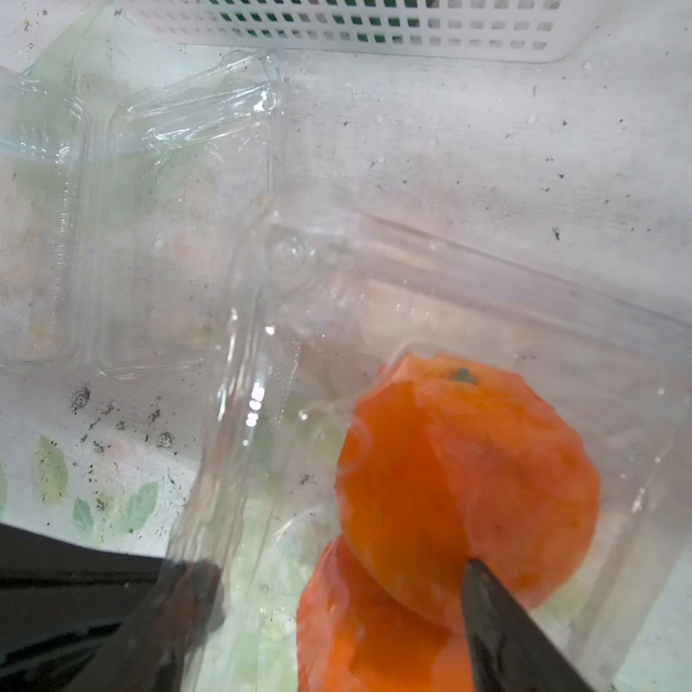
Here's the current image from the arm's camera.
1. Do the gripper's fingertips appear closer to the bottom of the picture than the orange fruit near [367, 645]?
no
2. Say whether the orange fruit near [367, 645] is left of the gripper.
no
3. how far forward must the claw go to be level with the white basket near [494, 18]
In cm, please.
18.7 cm
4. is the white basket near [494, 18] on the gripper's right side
yes
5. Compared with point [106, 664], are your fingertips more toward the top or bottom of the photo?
top
